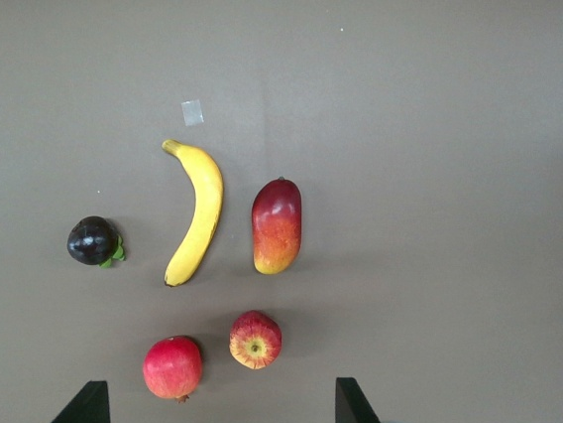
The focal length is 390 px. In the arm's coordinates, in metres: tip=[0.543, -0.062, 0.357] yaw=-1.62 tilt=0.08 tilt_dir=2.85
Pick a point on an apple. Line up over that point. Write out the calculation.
Apple: at (256, 333)
Going straight down, the gripper lands at: (246, 244)
Error right in the image ~ 0.012 m
Error up in the image ~ -0.103 m
Image right, in the arm's axes = (cos(yaw), sin(yaw)) = (cos(-1.62), sin(-1.62)) = (-0.049, -0.999)
Image up, in the arm's axes = (-sin(yaw), cos(yaw)) = (0.999, -0.049)
Move = error right * image right + error up * image up = 0.012 * (-0.049, -0.999) + (-0.103) * (0.999, -0.049) = (-0.103, -0.007) m
Target = tip + move = (0.543, -0.062) + (-0.103, -0.007) = (0.440, -0.069) m
Length of the move = sqrt((-0.103)**2 + (-0.007)**2) = 0.103 m
Lined up already (within 0.02 m)? 0.103 >= 0.02, so no
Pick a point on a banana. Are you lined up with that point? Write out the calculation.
Banana: at (202, 171)
Going straight down, the gripper lands at: (246, 244)
Error right in the image ~ -0.051 m
Error up in the image ~ 0.099 m
Image right, in the arm's axes = (cos(yaw), sin(yaw)) = (cos(-1.62), sin(-1.62)) = (-0.049, -0.999)
Image up, in the arm's axes = (-sin(yaw), cos(yaw)) = (0.999, -0.049)
Move = error right * image right + error up * image up = -0.051 * (-0.049, -0.999) + 0.099 * (0.999, -0.049) = (0.101, 0.046) m
Target = tip + move = (0.543, -0.062) + (0.101, 0.046) = (0.644, -0.016) m
Length of the move = sqrt(0.101**2 + 0.046**2) = 0.111 m
Lined up (within 0.02 m)? 0.111 >= 0.02, so no
